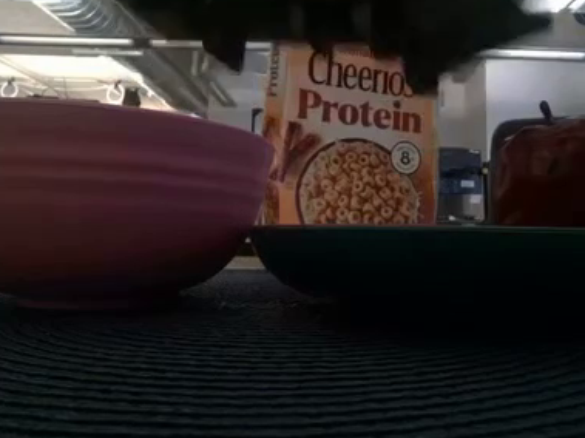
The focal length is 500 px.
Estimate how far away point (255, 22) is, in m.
0.322
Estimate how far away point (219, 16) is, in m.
0.330
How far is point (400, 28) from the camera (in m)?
0.309
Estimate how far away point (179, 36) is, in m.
0.353
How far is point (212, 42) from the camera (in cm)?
33.3
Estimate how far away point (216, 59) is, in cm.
33.7
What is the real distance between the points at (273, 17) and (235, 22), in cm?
3.1
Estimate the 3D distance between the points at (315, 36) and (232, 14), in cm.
5.8
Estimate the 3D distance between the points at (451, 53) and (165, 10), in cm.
18.3
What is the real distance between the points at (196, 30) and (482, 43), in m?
0.196
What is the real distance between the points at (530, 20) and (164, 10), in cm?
22.5
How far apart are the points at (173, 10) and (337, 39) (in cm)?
10.7
